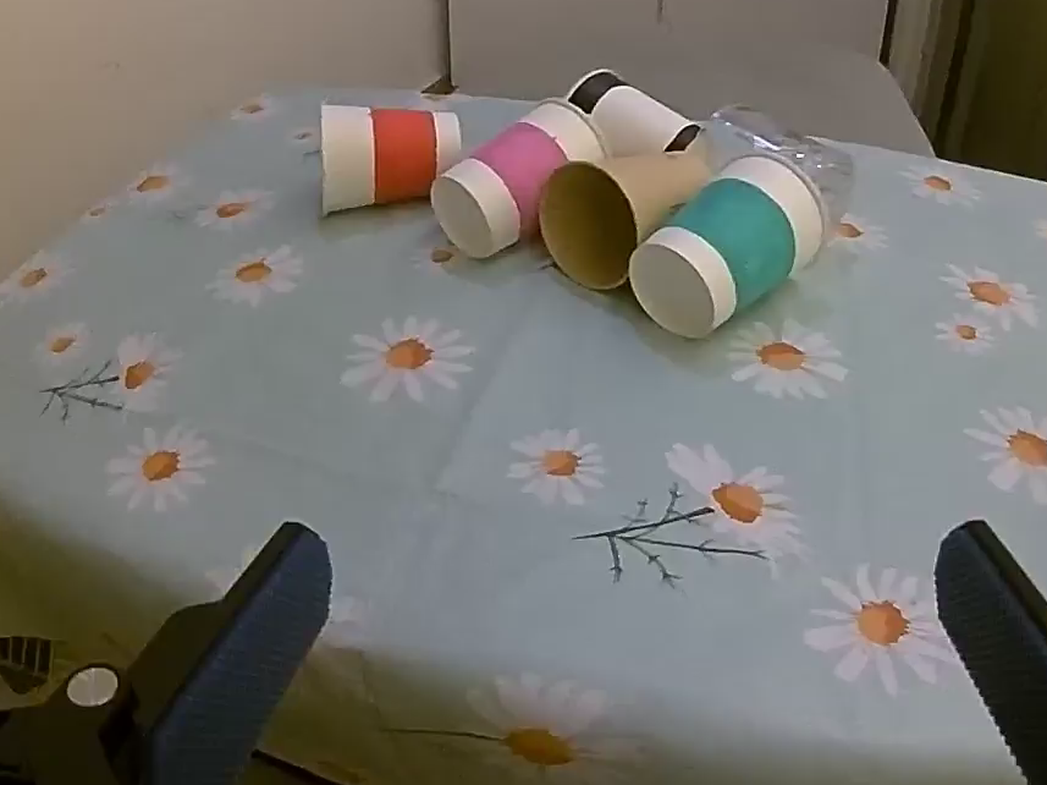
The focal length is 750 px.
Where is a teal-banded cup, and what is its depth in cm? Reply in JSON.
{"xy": [747, 234], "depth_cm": 35.9}
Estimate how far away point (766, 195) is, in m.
0.372
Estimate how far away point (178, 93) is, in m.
0.892
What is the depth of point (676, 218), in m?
0.371
